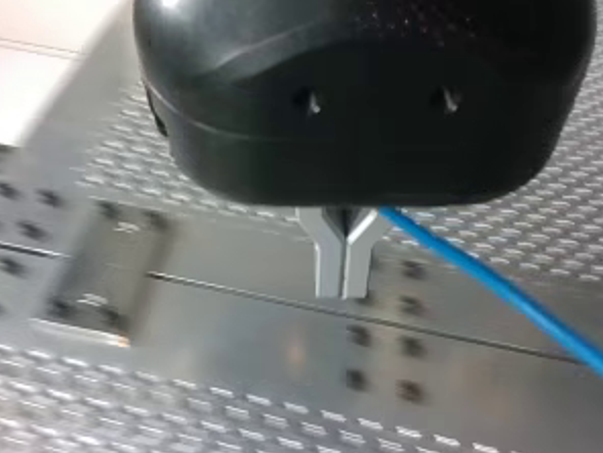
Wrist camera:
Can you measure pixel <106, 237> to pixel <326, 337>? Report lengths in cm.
15.3 centimeters.

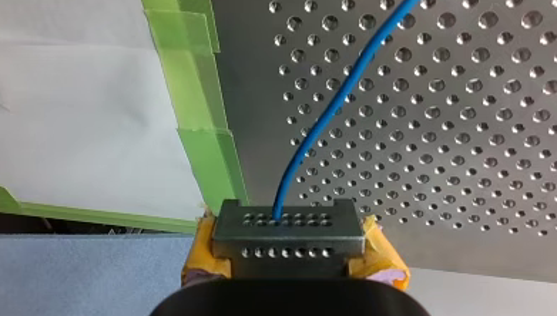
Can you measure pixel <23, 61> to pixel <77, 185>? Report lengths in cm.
14.3 centimeters.

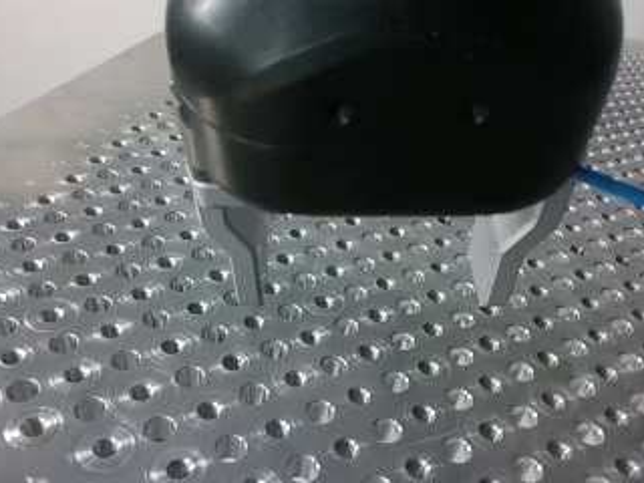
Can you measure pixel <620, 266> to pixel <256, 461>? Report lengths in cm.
19.1 centimeters.

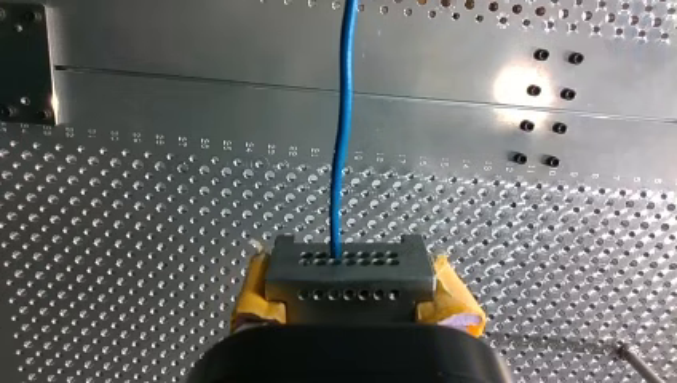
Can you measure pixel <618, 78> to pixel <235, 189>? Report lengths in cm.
35.5 centimeters.

